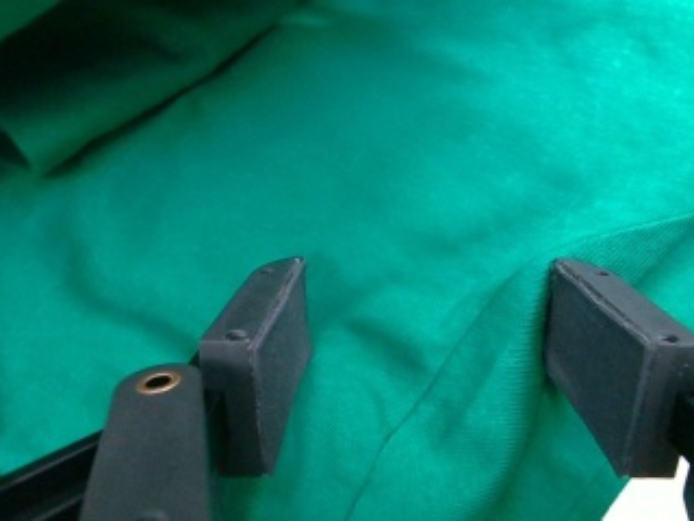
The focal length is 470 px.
**Question:** Let me know whether the spot at pixel (621,35) is farther from the camera than 0.05 meters. (Y/N)
**Answer:** Y

**Question:** How much distance separates the camera from the spot at pixel (465,452)?
**Answer:** ~0.082 meters

**Question:** Of the two, the spot at pixel (131,398) and the spot at pixel (298,422), which is closest to the camera?
**Answer:** The spot at pixel (131,398)

**Question:** Depth to the spot at pixel (222,268), please.
**Answer:** ~0.121 meters

**Question:** Find the distance between the spot at pixel (94,226) and the camera.
**Answer:** ~0.144 meters

**Question:** From the camera, how far is the spot at pixel (371,255)?
**Answer:** ~0.105 meters

**Question:** Find the real distance, not the image one, between the spot at pixel (131,398) and the spot at pixel (371,255).
**Answer:** ~0.058 meters

**Question:** Can you estimate how far the spot at pixel (222,268) is from the spot at pixel (94,226)?
**Answer:** ~0.050 meters

